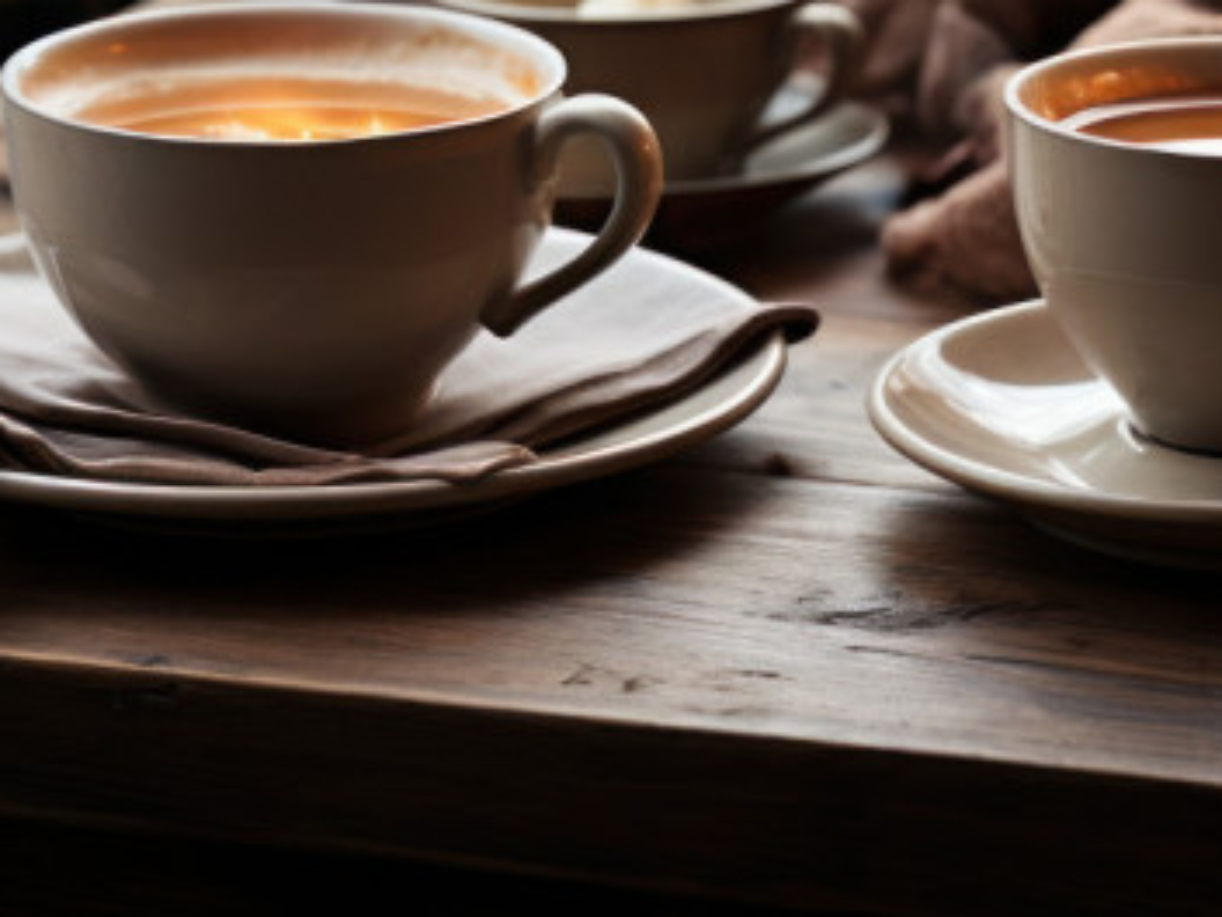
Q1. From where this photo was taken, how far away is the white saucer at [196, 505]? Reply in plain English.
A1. From where the picture was taken, the white saucer at [196, 505] is about 766mm away.

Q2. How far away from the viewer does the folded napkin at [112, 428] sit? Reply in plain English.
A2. By my estimate, the folded napkin at [112, 428] is 787mm from the camera.

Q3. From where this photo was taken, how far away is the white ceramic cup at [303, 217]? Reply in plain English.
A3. From the viewpoint of this photo, the white ceramic cup at [303, 217] is 772mm away.

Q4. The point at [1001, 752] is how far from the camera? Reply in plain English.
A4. From the lens, the point at [1001, 752] is about 721mm away.

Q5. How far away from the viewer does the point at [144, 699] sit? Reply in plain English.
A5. The camera sees the point at [144, 699] at a depth of 743mm.

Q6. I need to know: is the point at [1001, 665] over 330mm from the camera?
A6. Yep

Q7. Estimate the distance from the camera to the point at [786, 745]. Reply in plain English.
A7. In camera coordinates, the point at [786, 745] has a depth of 726mm.

